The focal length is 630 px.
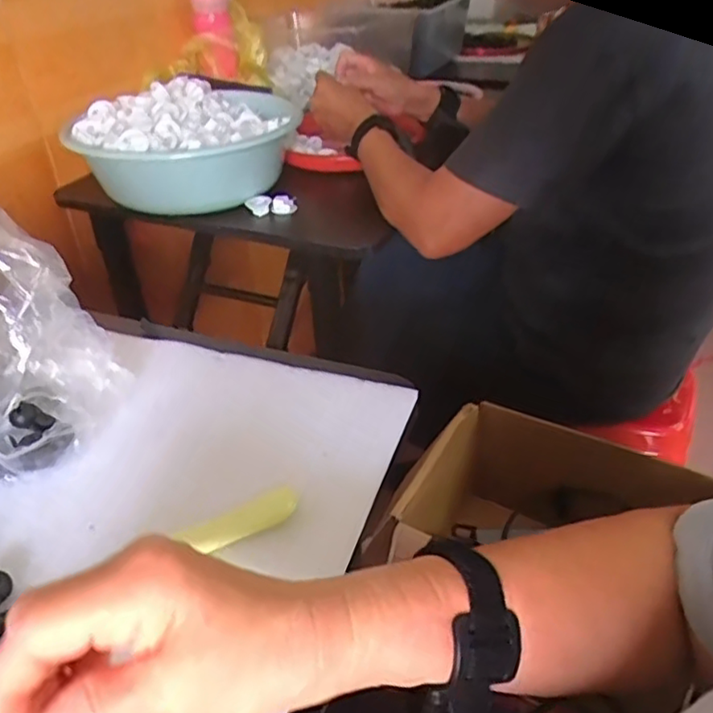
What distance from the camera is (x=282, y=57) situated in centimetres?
111.3

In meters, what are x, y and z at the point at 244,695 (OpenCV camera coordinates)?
(-0.041, 0.125, 0.233)

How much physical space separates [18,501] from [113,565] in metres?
0.209

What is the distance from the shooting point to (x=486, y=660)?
283mm

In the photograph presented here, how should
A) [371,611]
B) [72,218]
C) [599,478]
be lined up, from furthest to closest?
[72,218] > [599,478] > [371,611]

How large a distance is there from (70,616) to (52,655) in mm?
14

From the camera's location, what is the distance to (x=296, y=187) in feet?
2.982

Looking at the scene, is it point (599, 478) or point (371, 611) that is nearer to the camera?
point (371, 611)

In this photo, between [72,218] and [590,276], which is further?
[72,218]

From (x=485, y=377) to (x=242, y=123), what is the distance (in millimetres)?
535

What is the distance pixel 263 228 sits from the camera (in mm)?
773

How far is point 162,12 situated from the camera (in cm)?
98.1

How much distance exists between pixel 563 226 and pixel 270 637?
1.988 ft

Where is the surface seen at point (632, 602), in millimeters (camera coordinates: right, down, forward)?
(140, 125, 321)

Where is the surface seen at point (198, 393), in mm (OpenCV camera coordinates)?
(-122, 29, 486)

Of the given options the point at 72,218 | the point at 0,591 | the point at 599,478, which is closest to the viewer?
the point at 0,591

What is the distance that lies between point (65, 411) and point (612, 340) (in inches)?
28.22

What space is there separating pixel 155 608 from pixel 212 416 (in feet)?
0.797

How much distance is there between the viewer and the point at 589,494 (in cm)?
73.3

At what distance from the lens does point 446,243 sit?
28.80 inches

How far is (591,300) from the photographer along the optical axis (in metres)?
0.821

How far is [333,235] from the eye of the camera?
0.929 meters
